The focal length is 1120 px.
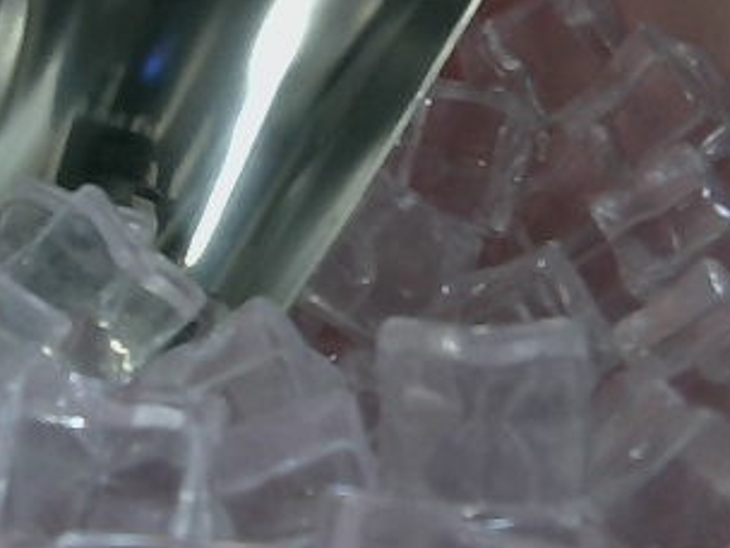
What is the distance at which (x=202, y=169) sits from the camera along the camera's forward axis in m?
0.177

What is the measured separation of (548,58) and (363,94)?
0.059m

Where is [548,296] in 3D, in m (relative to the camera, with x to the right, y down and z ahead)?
(0.032, 0.004, 0.200)

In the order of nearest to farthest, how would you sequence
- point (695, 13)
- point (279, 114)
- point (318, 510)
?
1. point (318, 510)
2. point (279, 114)
3. point (695, 13)

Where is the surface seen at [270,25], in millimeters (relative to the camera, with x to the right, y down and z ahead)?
(-15, -40, 175)

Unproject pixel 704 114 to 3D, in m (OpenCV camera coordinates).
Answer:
(0.061, -0.029, 0.209)

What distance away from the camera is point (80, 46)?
0.177m

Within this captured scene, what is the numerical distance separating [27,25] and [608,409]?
10.8 cm

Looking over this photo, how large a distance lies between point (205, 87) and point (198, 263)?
0.093ft

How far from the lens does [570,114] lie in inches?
8.49

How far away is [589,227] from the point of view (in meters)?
0.208

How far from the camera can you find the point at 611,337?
0.182m

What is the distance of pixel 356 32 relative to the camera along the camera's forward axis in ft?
0.579

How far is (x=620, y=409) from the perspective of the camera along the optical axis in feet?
0.512

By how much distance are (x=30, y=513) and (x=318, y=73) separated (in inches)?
3.22

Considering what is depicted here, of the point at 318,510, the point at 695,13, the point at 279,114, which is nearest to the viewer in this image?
the point at 318,510

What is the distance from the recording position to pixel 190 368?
0.161 meters

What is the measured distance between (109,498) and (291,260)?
56 millimetres

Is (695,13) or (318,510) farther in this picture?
(695,13)

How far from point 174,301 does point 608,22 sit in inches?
4.14

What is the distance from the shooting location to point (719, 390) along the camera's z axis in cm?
17.4
